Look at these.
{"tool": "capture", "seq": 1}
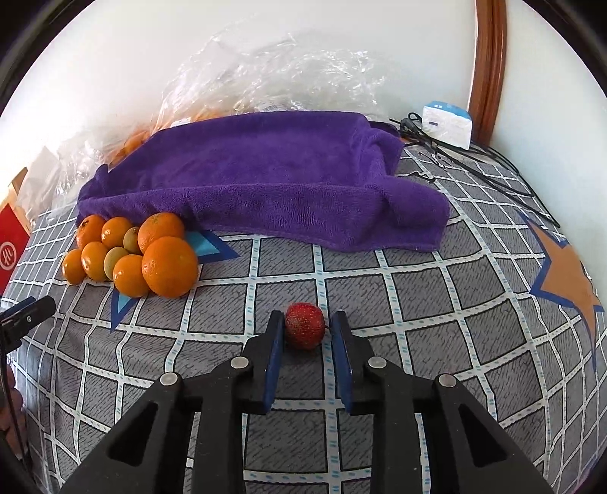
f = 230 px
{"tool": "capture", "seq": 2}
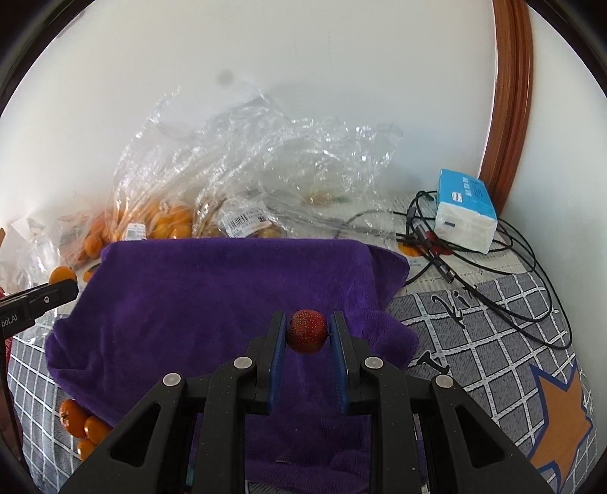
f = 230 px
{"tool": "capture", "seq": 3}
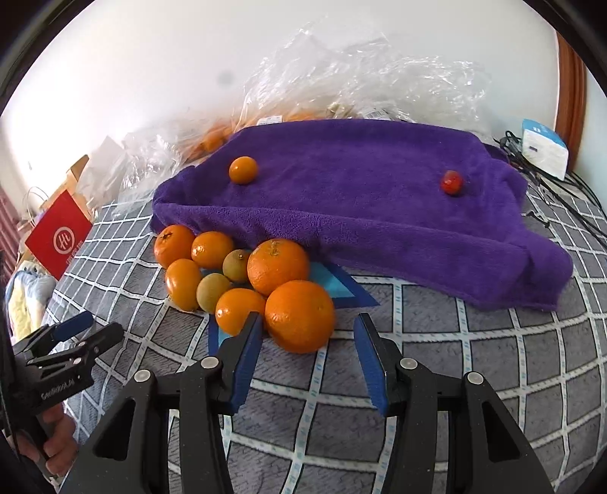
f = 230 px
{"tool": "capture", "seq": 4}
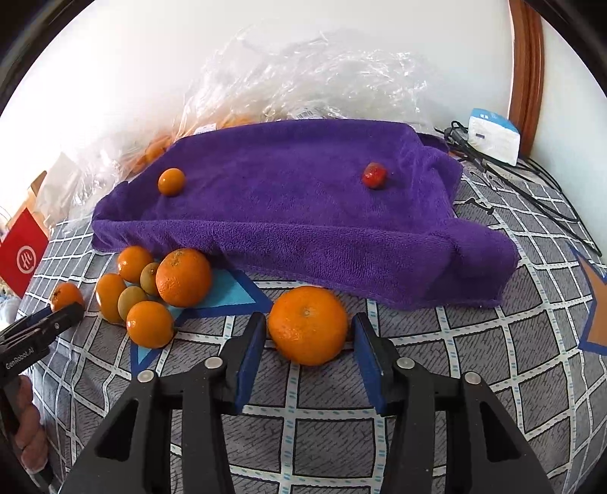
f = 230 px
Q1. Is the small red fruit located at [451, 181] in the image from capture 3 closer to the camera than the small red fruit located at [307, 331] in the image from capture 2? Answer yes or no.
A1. No

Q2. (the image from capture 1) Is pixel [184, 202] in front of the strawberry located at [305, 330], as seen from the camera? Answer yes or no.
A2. No

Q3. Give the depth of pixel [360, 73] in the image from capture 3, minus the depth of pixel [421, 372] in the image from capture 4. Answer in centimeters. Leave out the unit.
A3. 22.4

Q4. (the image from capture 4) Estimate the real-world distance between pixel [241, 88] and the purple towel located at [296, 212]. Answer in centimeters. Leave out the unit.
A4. 30.6

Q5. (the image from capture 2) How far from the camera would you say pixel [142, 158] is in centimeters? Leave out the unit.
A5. 25.8

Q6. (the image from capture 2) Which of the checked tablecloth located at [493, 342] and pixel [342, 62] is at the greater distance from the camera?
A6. pixel [342, 62]

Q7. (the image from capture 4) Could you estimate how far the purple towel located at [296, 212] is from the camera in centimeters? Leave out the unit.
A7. 18.5

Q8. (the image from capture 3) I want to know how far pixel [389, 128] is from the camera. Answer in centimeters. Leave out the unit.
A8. 25.0

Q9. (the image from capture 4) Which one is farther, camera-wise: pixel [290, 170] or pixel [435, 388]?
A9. pixel [290, 170]

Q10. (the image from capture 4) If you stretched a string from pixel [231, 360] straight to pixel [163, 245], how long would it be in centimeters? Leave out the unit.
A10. 12.2

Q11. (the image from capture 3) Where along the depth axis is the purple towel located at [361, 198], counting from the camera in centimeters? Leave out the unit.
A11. 20.1

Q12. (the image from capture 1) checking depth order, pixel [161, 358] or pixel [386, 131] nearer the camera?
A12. pixel [161, 358]

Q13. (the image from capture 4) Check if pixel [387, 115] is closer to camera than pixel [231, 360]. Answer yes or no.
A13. No

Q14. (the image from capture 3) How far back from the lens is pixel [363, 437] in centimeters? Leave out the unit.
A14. 8.8

